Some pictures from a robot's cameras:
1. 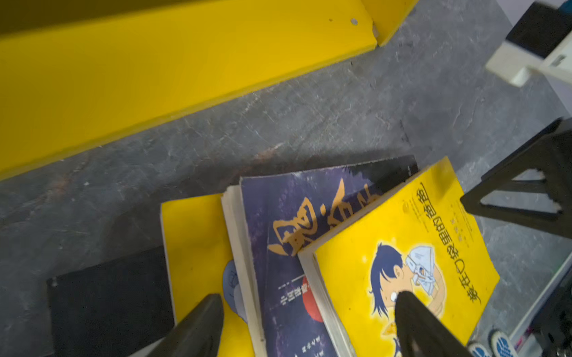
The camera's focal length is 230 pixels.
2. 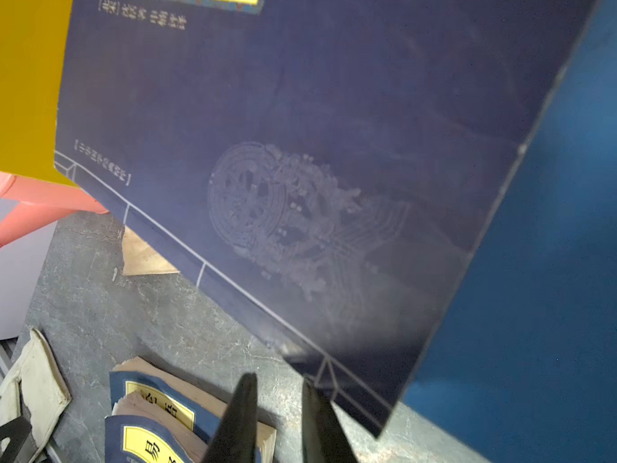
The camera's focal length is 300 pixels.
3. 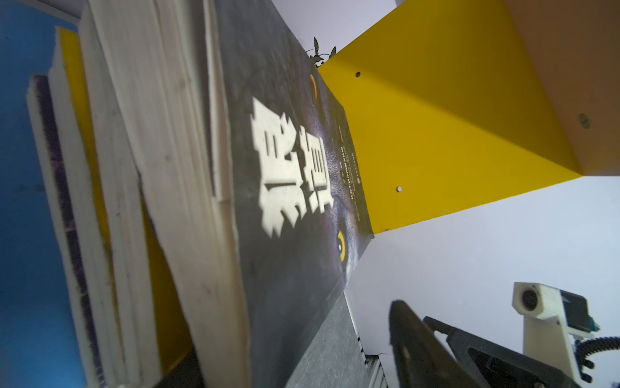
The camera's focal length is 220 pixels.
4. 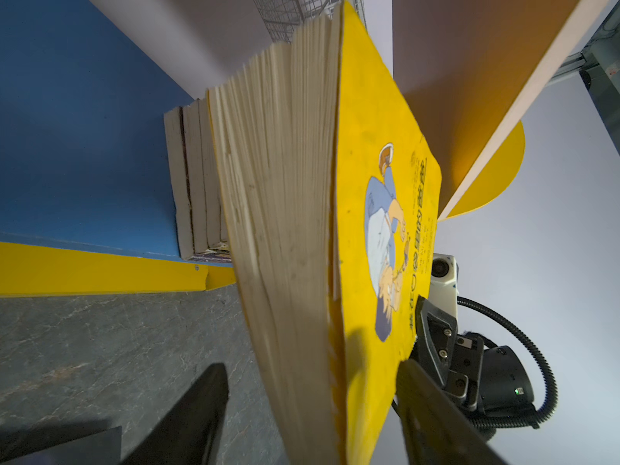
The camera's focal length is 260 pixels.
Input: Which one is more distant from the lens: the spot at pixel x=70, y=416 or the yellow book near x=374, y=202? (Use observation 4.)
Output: spot at pixel x=70, y=416
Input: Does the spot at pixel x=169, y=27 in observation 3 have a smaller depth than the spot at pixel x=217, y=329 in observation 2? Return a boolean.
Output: True
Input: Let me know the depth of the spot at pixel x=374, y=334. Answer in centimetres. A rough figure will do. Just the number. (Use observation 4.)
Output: 10
